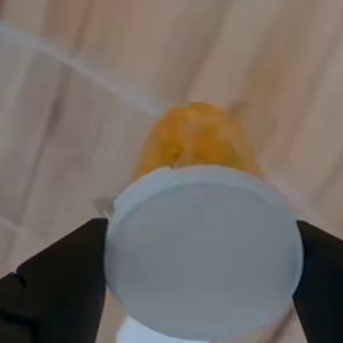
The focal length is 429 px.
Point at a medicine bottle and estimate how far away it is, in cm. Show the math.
Position in the image: (203, 214)
Endpoints: (109, 283), (272, 186)
Size in the image = sqrt((272 - 109)^2 + (283 - 186)^2) = 190 px
Physical size ≈ 4.1 cm
Distance = focal length * physical size / size in the image = 429 * 4.1 / 190 = 9.3 cm
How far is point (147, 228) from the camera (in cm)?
9.0
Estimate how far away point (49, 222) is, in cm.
26.8
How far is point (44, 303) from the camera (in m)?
0.07
